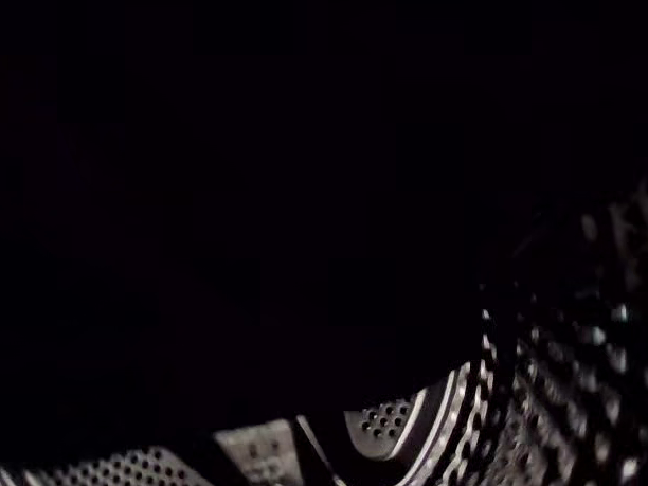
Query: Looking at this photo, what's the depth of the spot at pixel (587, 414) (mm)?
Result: That's 135 mm.
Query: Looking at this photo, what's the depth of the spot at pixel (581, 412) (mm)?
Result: That's 137 mm.
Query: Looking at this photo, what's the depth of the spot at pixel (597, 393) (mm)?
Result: That's 134 mm.
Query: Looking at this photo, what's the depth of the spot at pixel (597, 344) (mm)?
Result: That's 132 mm.
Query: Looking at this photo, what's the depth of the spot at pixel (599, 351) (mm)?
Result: That's 130 mm.
